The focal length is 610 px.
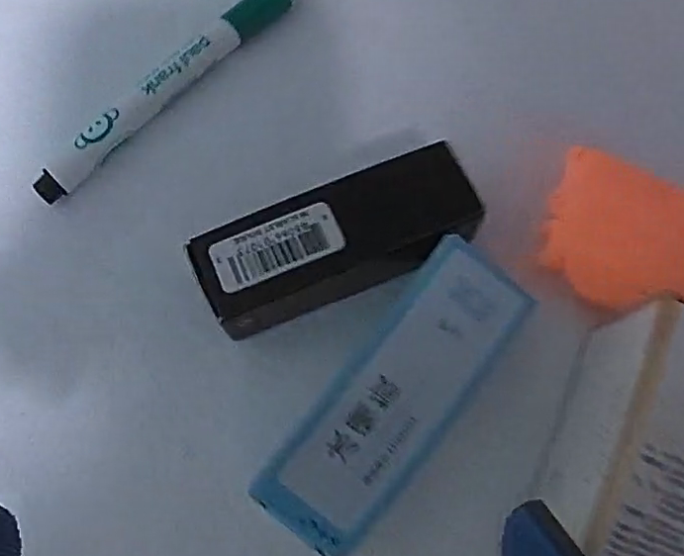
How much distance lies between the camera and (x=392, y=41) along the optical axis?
0.196 m

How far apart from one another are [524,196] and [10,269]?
161 mm

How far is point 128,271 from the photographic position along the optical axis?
0.563 feet

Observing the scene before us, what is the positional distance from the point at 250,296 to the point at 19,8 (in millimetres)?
161

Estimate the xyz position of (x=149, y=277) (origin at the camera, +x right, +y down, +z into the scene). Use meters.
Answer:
(-0.055, -0.001, 0.171)

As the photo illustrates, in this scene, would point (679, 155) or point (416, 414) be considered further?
point (679, 155)

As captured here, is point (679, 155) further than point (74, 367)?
Yes

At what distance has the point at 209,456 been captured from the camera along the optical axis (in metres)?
0.158

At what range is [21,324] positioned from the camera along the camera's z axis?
16.6cm

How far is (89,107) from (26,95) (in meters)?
0.027

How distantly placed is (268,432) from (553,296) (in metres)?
0.092

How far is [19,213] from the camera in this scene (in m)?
0.176

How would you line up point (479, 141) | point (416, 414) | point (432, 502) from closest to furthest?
point (416, 414) < point (432, 502) < point (479, 141)

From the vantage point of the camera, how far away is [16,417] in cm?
15.9

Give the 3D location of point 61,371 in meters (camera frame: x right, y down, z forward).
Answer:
(-0.081, 0.026, 0.163)

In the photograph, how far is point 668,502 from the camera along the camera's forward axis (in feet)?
0.373

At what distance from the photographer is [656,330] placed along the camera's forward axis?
126 mm

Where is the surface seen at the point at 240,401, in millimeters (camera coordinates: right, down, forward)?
(-28, 34, 163)

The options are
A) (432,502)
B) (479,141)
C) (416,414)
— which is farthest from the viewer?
(479,141)

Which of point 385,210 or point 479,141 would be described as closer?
point 385,210

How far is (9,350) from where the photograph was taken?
0.164 meters

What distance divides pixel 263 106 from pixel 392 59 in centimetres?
4.6

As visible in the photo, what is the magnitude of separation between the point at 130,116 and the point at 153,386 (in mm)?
82
